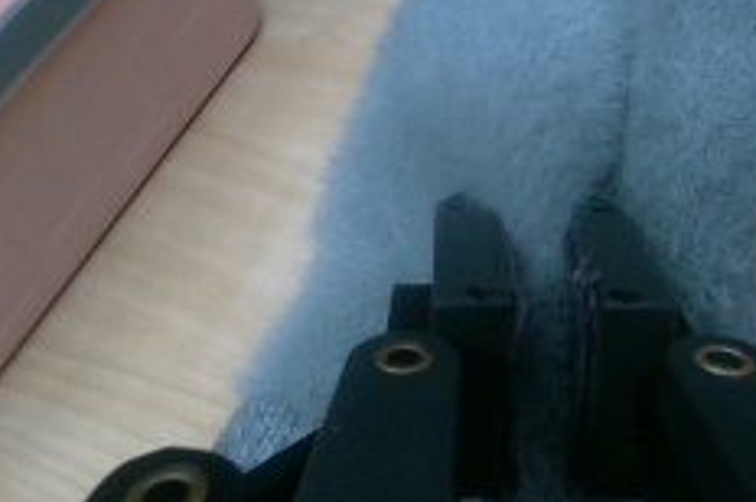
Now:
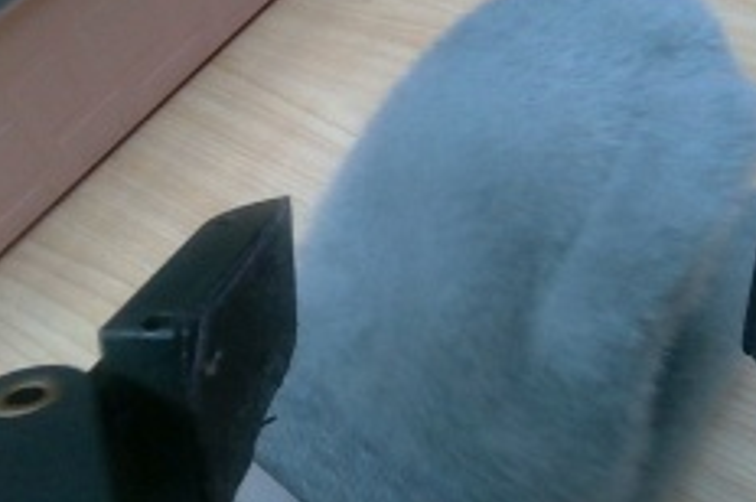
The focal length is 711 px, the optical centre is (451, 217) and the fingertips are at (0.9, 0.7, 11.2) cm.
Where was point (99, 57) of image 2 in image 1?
[80, 146]
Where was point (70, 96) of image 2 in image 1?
[55, 192]
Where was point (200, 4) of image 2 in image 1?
[173, 74]
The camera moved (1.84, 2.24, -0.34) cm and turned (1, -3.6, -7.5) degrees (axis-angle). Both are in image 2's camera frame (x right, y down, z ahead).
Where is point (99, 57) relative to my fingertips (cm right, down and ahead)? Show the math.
Match in image 1: (80, 146)
Lens distortion: small
Corrected for the turn = (80, 146) rotated by (-1, 3.6, 7.5) degrees = (147, 117)
Parallax in y = 117 − 57 = 60 px
Pixels from centre = 117 − 217 = -100 px
Depth = (focal length × move down − pixels from centre × move ahead) ÷ parallax = (711 × 2.24 − (-100) × (-0.34)) ÷ 60 = (1592.64 − 34) ÷ 60 = 1558.64 ÷ 60 = 26.0 cm
Right of the camera = (x − centre x) × depth ÷ focal length = (99 − 451) × 26.0 ÷ 711 = -12.9 cm
Down from the camera = (y − centre y) × depth ÷ focal length = (57 − 217) × 26.0 ÷ 711 = -5.9 cm
From the fingertips = (right, down, depth) − fingertips = (-12.9, -5.9, 26.0) − (0.9, 0.7, 11.2) = (-13.8, -6.6, 14.8) cm
Between the fingers? no
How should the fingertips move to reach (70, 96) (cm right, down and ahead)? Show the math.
Match in image 1: (55, 192)
Lens distortion: small
Corrected for the turn = (55, 192) rotated by (-1, 3.6, 7.5) degrees = (117, 158)
Parallax in y = 158 − 96 = 62 px
Pixels from centre = 158 − 217 = -59 px
Depth = (focal length × move down − pixels from centre × move ahead) ÷ parallax = (711 × 2.24 − (-59) × (-0.34)) ÷ 62 = (1592.64 − 20.06) ÷ 62 = 1572.58 ÷ 62 = 25.4 cm
Right of the camera ≈ -13.8 cm
Down from the camera ≈ -4.4 cm
From the fingertips = (right, down, depth) − fingertips = (-13.8, -4.4, 25.4) − (0.9, 0.7, 11.2) = (-14.7, -5.1, 14.2) cm
Between the fingers? no
